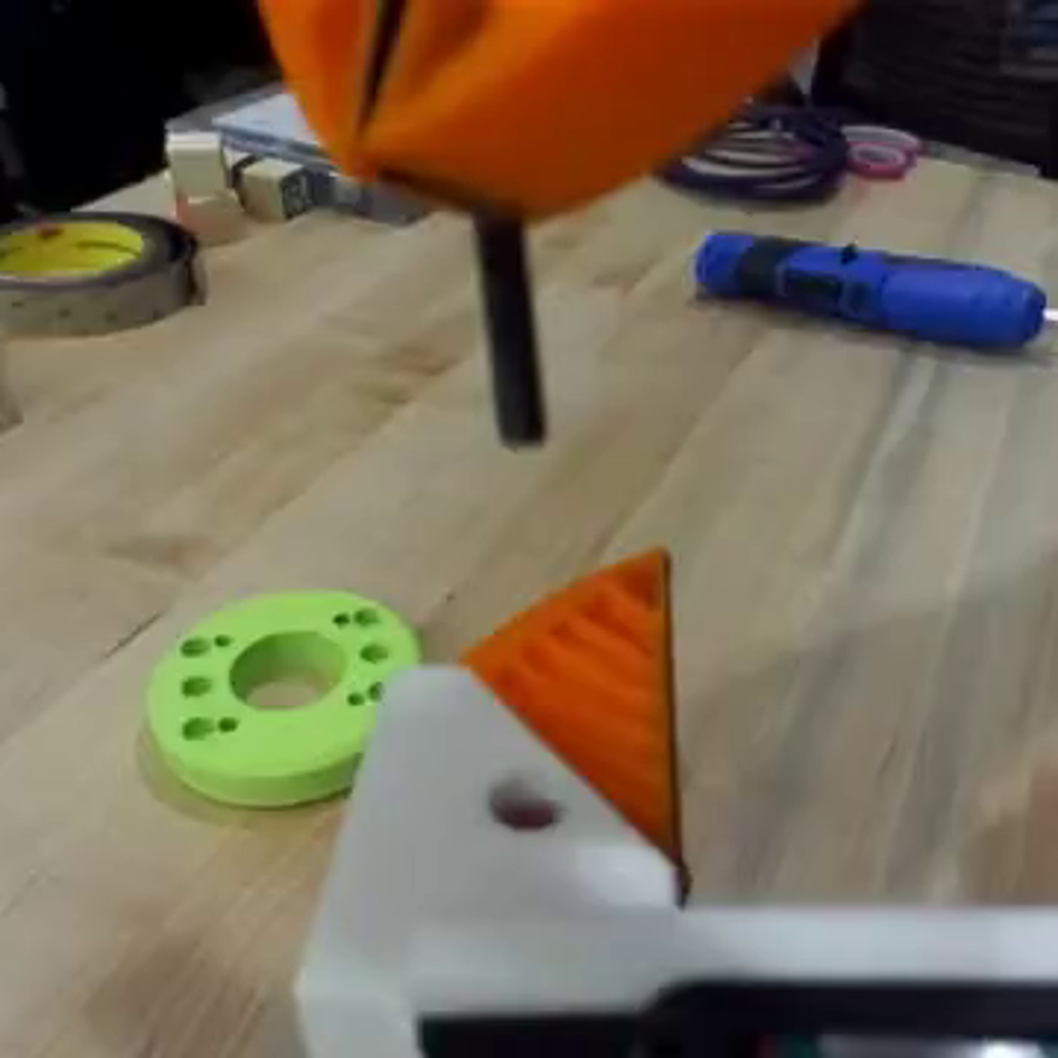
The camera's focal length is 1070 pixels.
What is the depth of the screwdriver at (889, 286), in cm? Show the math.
Actual size ≈ 4.1 cm
Endpoints: (883, 330), (894, 258)
Apparent size = √((894 − 883)² + (330 − 258)²) = 73 px
Distance from the camera = focal length × actual size ÷ apparent size = 1070 × 4.1 ÷ 73 = 60.1 cm
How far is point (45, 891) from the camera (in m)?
0.31
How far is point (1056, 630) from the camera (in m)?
0.44
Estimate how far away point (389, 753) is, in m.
0.14
